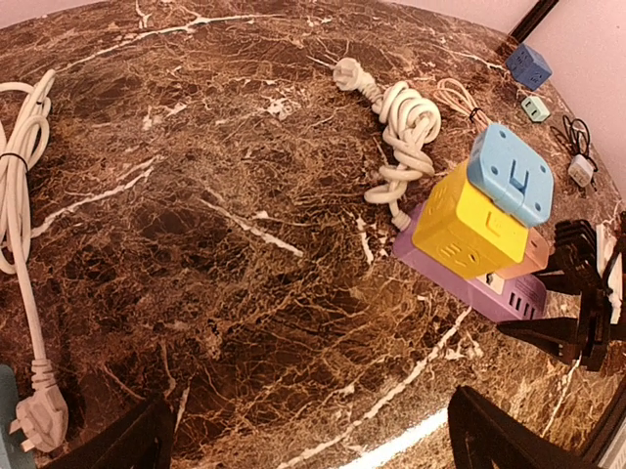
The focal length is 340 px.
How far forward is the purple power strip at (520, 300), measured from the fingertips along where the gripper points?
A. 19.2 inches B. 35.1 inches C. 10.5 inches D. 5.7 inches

D.

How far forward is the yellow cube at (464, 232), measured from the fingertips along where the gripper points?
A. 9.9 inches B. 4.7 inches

B.

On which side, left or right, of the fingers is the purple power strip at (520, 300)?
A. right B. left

A.

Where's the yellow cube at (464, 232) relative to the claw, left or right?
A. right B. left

A.

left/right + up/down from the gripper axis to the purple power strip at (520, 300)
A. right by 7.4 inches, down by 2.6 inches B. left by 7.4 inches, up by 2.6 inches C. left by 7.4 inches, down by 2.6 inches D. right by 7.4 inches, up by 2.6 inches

A.

